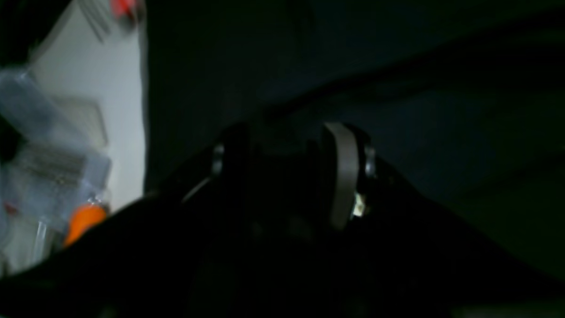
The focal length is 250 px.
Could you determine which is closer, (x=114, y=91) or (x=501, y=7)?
(x=501, y=7)

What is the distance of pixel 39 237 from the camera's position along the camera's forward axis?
24.1 cm

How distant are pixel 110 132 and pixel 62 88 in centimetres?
10.8

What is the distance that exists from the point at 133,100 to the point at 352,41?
207 mm

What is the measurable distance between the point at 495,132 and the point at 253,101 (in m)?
0.160

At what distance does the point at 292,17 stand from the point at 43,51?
332 millimetres

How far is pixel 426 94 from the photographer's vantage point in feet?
0.531

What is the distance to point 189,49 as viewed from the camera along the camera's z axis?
23.4 cm

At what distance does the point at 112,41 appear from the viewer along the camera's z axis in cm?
28.0

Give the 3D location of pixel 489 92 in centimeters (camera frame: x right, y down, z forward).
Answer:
(12.7, -4.0, 15.0)

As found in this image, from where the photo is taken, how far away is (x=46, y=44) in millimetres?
323

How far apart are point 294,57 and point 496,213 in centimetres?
16.5

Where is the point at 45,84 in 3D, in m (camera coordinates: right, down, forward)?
(-0.281, -0.089, 0.307)

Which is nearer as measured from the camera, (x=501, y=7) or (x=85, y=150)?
(x=501, y=7)

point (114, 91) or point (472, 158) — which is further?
point (114, 91)

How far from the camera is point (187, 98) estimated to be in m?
0.223

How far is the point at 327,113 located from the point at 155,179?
151 mm

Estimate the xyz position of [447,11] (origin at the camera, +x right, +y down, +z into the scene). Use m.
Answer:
(0.106, -0.095, 0.159)

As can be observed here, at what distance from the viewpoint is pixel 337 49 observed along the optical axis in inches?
7.11

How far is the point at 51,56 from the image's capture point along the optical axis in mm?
314

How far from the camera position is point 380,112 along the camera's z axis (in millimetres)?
171
